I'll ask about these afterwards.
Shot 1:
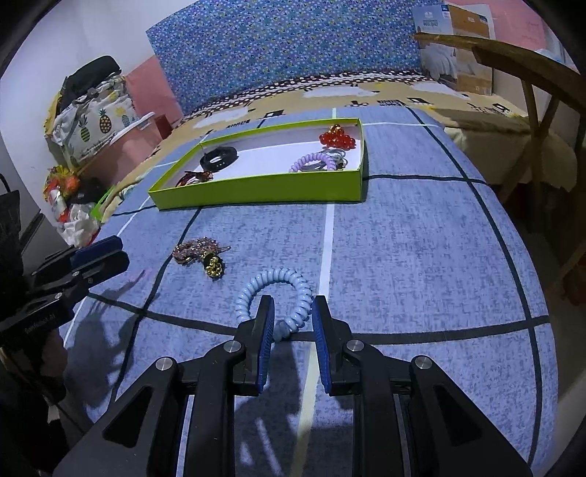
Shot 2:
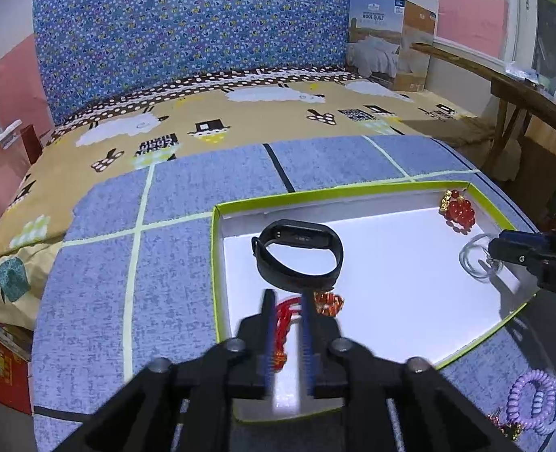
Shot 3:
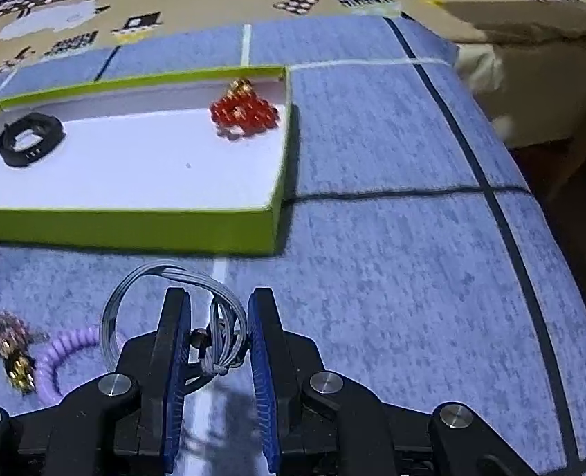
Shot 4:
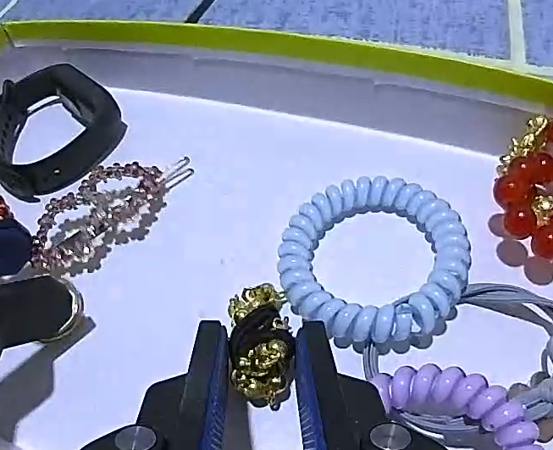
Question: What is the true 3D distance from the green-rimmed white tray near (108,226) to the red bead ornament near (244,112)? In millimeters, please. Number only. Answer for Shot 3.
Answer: 128

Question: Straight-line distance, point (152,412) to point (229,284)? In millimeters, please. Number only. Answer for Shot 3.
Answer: 140

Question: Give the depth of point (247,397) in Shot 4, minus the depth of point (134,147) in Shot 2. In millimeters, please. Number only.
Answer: -381

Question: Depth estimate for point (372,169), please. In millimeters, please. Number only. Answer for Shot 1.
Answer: 228

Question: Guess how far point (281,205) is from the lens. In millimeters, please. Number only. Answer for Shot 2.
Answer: 198

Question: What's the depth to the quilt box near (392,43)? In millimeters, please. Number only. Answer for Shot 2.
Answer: 872

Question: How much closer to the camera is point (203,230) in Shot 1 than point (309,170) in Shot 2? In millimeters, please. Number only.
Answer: 60

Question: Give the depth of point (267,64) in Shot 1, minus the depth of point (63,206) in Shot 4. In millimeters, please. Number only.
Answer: 897

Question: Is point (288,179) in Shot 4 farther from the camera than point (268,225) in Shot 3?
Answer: no

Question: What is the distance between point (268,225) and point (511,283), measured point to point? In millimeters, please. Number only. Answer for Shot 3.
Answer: 127

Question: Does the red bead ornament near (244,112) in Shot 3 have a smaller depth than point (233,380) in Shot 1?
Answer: no

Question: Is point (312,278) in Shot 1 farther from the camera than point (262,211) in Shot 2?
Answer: no

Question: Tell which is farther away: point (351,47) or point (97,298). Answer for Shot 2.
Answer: point (351,47)

